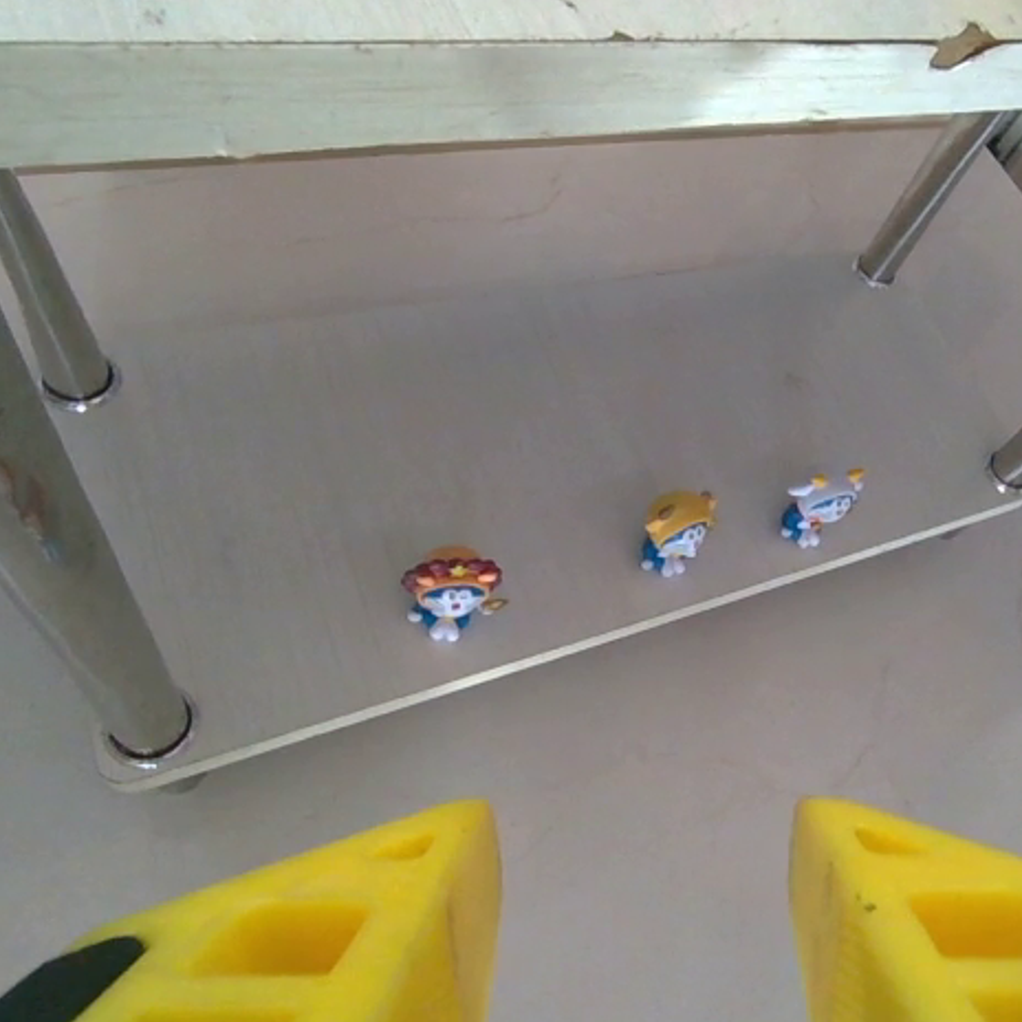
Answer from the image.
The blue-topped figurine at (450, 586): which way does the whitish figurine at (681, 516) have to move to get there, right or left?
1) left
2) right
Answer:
1
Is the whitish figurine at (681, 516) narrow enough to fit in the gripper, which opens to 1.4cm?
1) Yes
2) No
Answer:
2
